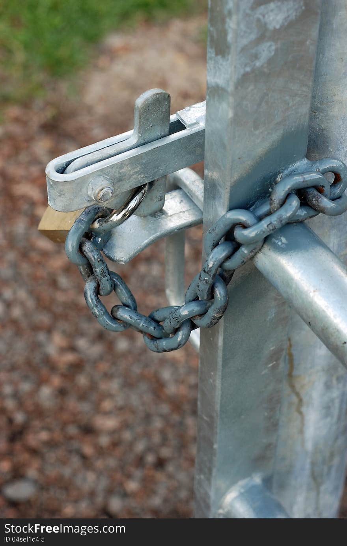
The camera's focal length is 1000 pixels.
To fit around the latch bar, the fingers should spread 4.1 cm.
The distance between the lens and the latch bar is 73.9 cm.
To grasp the padlock, the gripper must open about 4.2 cm.
